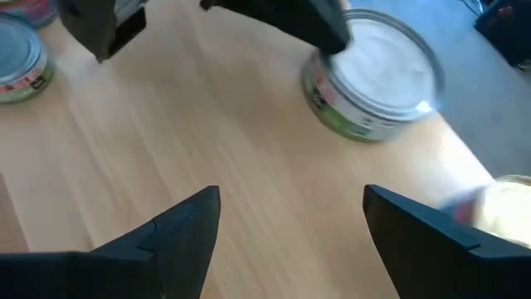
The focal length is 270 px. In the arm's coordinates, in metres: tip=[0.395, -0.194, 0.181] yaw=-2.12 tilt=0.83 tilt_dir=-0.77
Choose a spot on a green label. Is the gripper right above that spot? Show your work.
Green label: pixel (377, 79)
Where the gripper would land: (239, 245)
Gap right in the image ≈ 0.058 m
Gap up in the image ≈ 0.079 m
Image right, in the arm's axes = (cos(yaw), sin(yaw)) = (cos(-2.12), sin(-2.12)) = (-0.522, -0.853)
Image up, in the arm's axes = (-sin(yaw), cos(yaw)) = (0.853, -0.522)
Move = gap right * image right + gap up * image up = 0.058 * (-0.522, -0.853) + 0.079 * (0.853, -0.522) = (0.037, -0.091) m
New position = tip + move = (0.395, -0.194) + (0.037, -0.091) = (0.432, -0.285) m
Distance to move = sqrt(0.037^2 + (-0.091)^2) = 0.098 m
Lined up (within 0.02 m)? 0.098 >= 0.02, so no
